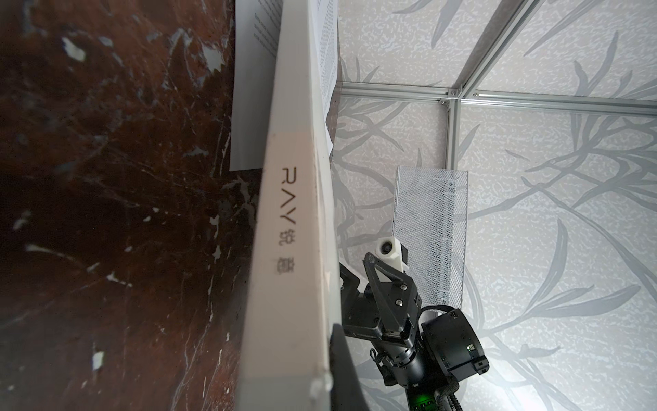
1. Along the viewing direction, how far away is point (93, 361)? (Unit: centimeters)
Estimated at 9.4 centimeters.
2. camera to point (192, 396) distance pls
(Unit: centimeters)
It's roughly 16.0 centimeters from the lens.
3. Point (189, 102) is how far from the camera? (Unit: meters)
It's about 0.126 meters away.
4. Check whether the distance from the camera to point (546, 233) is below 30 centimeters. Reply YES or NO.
NO
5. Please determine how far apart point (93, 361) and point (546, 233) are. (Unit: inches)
Approximately 36.5 inches.
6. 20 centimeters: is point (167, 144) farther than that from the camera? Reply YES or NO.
NO
